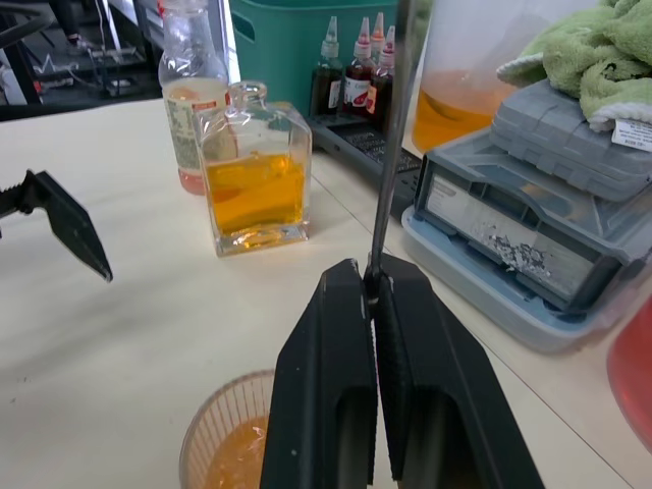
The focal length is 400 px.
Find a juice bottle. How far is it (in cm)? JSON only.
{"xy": [359, 71], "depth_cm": 52.0}
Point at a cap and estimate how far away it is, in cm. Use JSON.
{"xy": [329, 45], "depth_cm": 49.5}
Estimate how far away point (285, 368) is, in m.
0.067
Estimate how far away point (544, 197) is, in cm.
29.6
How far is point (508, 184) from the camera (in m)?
0.292
